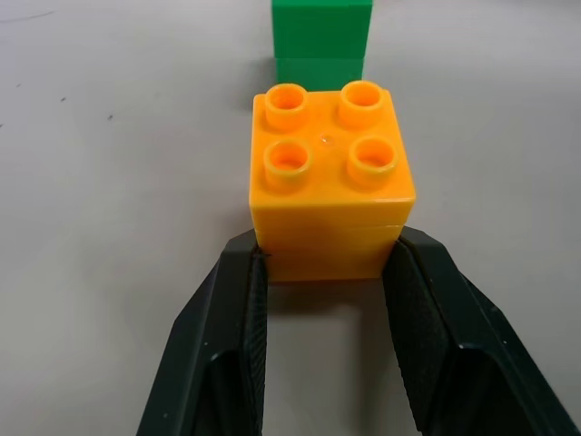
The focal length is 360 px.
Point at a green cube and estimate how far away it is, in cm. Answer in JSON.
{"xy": [322, 41], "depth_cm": 11.8}
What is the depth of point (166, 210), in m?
0.104
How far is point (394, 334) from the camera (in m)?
0.080
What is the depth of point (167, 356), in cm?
6.2
